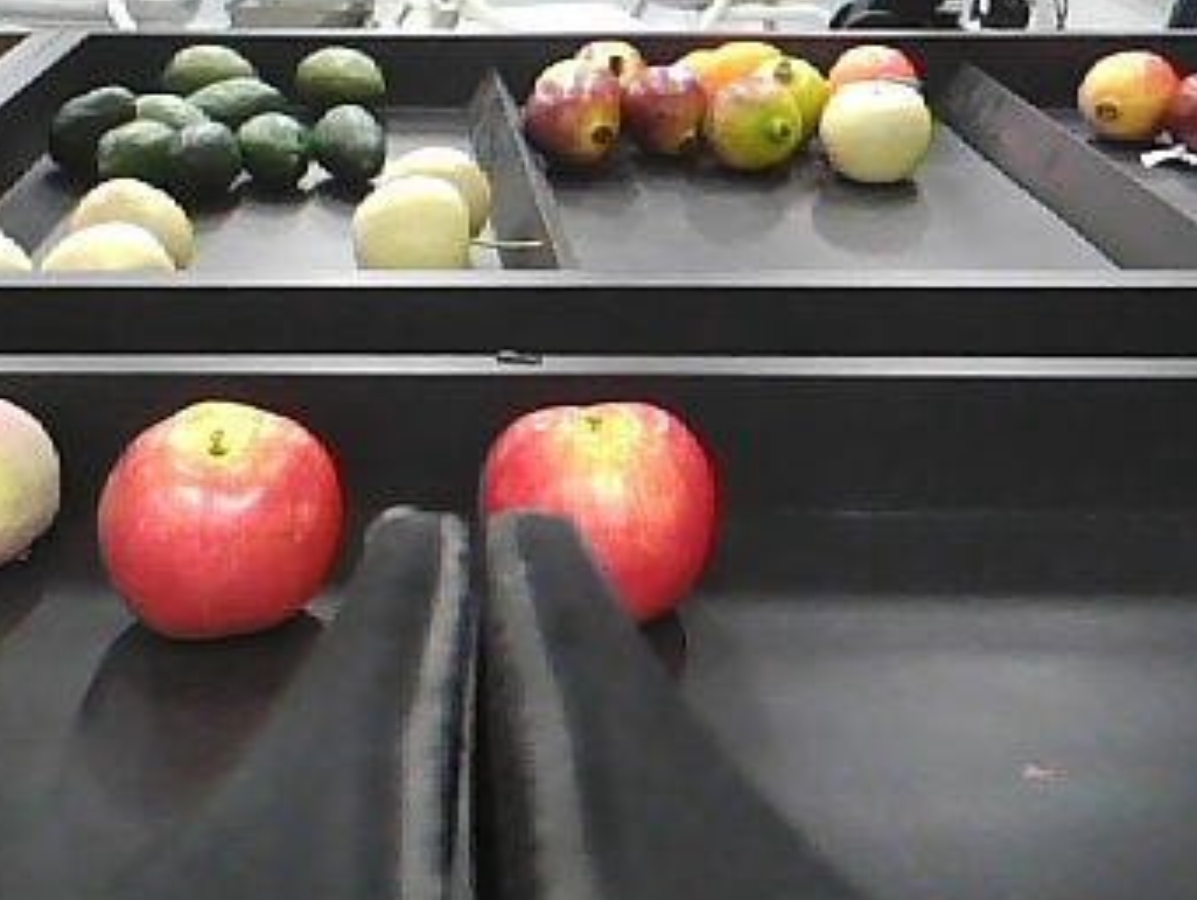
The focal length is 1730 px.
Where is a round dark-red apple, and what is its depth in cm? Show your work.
Position in the image: (624, 471)
Edges: (516, 422), (709, 554)
Span in the image = √((709 - 516)² + (554 - 422)²) = 234 px
Actual span ≈ 9.5 cm
Distance = focal length · actual span / span in the image = 1730 · 9.5 / 234 = 70.2 cm
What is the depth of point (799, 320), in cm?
90.6
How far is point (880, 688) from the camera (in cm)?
67.4
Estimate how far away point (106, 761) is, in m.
0.631
